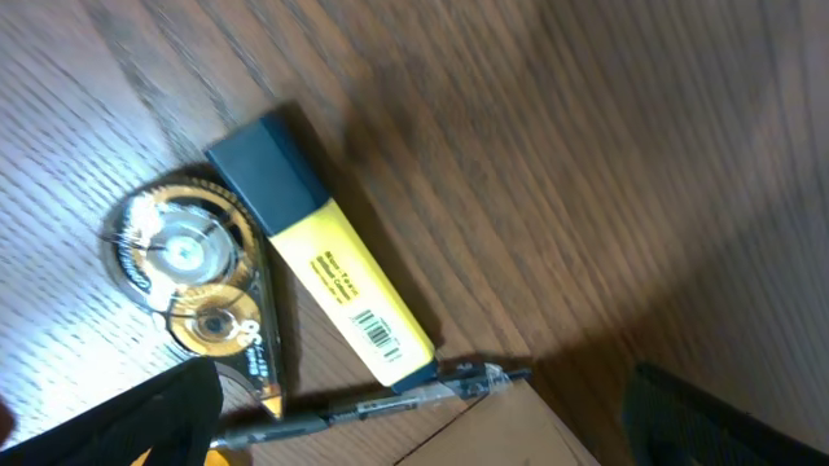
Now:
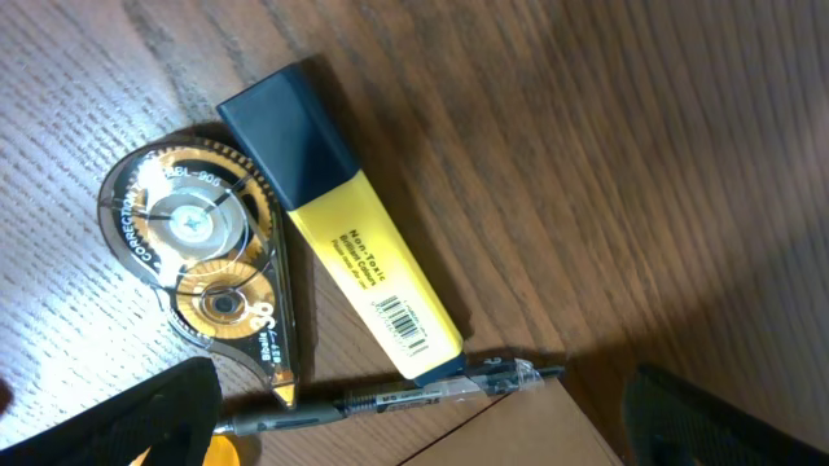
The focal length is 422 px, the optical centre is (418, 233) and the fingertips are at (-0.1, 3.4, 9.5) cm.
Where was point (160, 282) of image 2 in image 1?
[155, 306]
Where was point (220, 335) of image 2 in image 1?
[211, 353]
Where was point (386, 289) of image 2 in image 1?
[360, 303]
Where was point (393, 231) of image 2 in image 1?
[364, 250]
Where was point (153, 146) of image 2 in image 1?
[147, 186]
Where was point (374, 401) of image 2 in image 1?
[357, 410]
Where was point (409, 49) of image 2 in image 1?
[370, 94]
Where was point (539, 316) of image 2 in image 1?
[504, 323]
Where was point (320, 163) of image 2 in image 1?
[294, 195]
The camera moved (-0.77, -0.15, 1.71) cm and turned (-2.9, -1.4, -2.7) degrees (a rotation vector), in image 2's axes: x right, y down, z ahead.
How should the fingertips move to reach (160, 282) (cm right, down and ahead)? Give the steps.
Same point in image 1: (155, 306)
Lens distortion: small
With the camera's turn undone = (155, 306) rotated by (2.9, 1.4, 2.7) degrees = (168, 271)
Disparity in y = 271 - 282 = -11 px
Pixels from centre = 271 - 233 = 38 px
Depth = (focal length * move down - pixels from centre * move ahead) / disparity = (422 * (-0.15) - 38 * 1.71) / (-11) = (-63.3 - 64.98) / (-11) = -128.28 / (-11) = 11.7 cm
Right of the camera = (x - centre x) * depth / focal length = (160 - 418) * 11.7 / 422 = -7.2 cm
Down from the camera = (y - centre y) * depth / focal length = (282 - 233) * 11.7 / 422 = 1.4 cm
From the fingertips = (right, down, depth) - fingertips = (-7.2, 1.4, 11.7) - (-0.1, 3.4, 9.5) = (-7.1, -2.0, 2.2) cm
Is that point where the fingertips would close? no
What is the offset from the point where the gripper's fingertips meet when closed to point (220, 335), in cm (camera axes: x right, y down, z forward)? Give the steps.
Same point in image 1: (211, 353)
Lens distortion: small
With the camera's turn undone = (211, 353) rotated by (2.9, 1.4, 2.7) degrees = (221, 320)
Disparity in y = 320 - 335 = -15 px
Pixels from centre = 320 - 233 = 87 px
Depth = (focal length * move down - pixels from centre * move ahead) / disparity = (422 * (-0.15) - 87 * 1.71) / (-15) = (-63.3 - 148.77) / (-15) = -212.07 / (-15) = 14.1 cm
Right of the camera = (x - centre x) * depth / focal length = (220 - 418) * 14.1 / 422 = -6.6 cm
Down from the camera = (y - centre y) * depth / focal length = (335 - 233) * 14.1 / 422 = 3.4 cm
From the fingertips = (right, down, depth) - fingertips = (-6.6, 3.4, 14.1) - (-0.1, 3.4, 9.5) = (-6.5, 0.0, 4.6) cm
Is that point where the fingertips would close? no
